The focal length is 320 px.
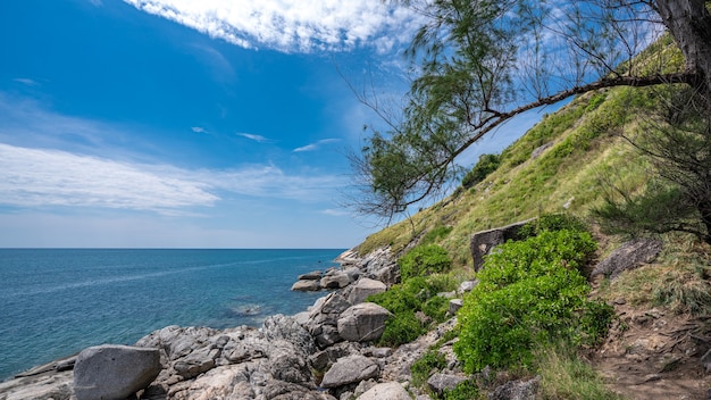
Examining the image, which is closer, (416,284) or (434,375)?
(434,375)

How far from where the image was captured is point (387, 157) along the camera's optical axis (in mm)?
5418

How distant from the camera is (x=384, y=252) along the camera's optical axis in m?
38.4

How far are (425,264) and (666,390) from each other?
15069 millimetres

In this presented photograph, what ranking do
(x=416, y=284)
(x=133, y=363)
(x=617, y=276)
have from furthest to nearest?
(x=416, y=284) > (x=133, y=363) > (x=617, y=276)

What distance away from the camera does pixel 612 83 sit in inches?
167

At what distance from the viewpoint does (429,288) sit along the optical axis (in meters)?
14.5

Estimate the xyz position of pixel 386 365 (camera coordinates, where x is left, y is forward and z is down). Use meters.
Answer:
(-0.89, 9.16, 4.73)

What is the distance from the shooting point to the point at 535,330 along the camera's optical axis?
235 inches

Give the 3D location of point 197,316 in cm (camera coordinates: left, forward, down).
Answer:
(1216, 2455, 894)

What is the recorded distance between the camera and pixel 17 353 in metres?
16.9

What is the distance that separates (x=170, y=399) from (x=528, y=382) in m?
8.82

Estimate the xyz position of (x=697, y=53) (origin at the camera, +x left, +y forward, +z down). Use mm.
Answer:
(-3980, 3717, -1696)

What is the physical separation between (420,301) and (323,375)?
542 centimetres

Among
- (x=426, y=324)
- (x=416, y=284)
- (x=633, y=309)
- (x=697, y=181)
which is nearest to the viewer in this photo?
(x=697, y=181)

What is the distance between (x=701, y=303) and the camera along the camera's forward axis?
525 centimetres

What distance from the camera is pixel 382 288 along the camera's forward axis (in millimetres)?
16812

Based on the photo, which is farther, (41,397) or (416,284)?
(416,284)

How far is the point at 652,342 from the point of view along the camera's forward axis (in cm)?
506

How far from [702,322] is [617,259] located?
2.91 metres

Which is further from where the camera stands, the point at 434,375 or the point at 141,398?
the point at 141,398

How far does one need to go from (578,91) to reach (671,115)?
109 centimetres

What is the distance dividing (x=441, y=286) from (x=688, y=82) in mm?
12022
